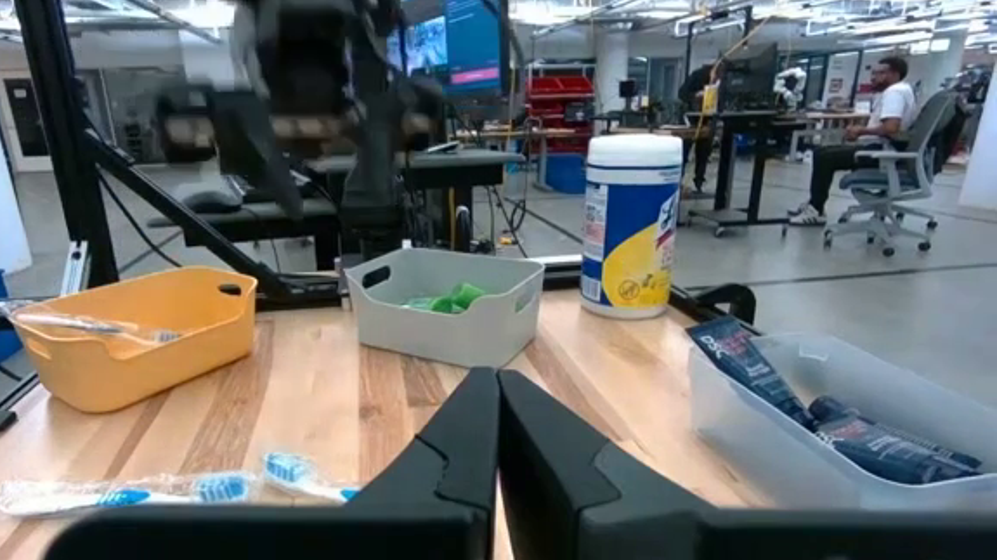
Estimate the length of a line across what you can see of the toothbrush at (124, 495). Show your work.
Physical size ≈ 17.3 cm
Edges: (0, 505), (249, 486)
Apparent size = √((249 − 0)² + (505 − 486)²) = 250 px
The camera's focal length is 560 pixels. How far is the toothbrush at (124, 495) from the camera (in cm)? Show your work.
Depth = focal length × physical size ÷ apparent size = 560 × 17.3 ÷ 250 = 38.8 cm
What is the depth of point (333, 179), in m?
1.172
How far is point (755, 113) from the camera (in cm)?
389.4
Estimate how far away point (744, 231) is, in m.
4.415
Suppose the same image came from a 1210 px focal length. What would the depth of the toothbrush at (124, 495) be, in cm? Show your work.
Depth = focal length × physical size ÷ apparent size = 1210 × 17.3 ÷ 250 = 83.7 cm
